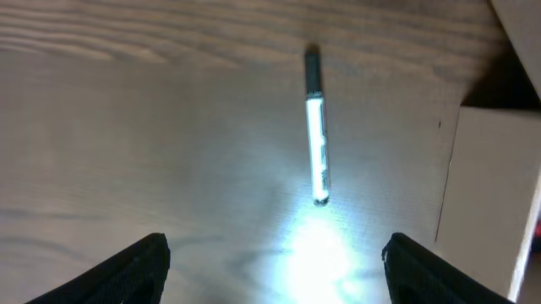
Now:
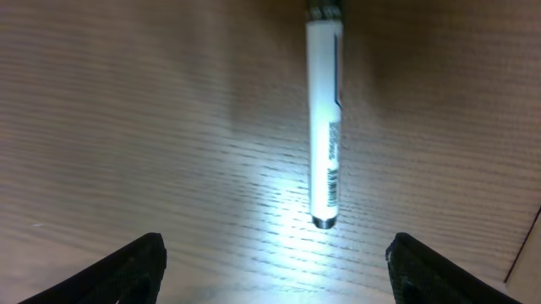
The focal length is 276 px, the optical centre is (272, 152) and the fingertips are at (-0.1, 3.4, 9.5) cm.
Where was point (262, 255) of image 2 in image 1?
[281, 228]
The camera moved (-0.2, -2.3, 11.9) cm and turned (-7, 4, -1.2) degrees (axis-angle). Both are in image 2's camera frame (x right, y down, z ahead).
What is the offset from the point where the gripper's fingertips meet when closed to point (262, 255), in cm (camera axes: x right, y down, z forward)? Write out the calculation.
In image 1: (281, 228)
Lens distortion: small
With the camera's turn undone = (281, 228) rotated by (7, -4, 1.2) degrees = (261, 193)
Parallax in y = 193 - 255 = -62 px
Pixels from centre = 193 - 152 = 41 px
Depth = (focal length * move down - pixels from centre * move ahead) / parallax = (276 * (-2.3) - 41 * 11.9) / (-62) = (-634.8 - 487.9) / (-62) = -1122.7 / (-62) = 18.1 cm
Right of the camera = (x - centre x) * depth / focal length = (262 - 272) * 18.1 / 276 = -0.7 cm
Down from the camera = (y - centre y) * depth / focal length = (255 - 152) * 18.1 / 276 = 6.8 cm
Offset = (right, down, depth) - fingertips = (-0.7, 6.8, 18.1) - (-0.1, 3.4, 9.5) = (-0.6, 3.4, 8.6) cm
Is that point where the fingertips would close? no
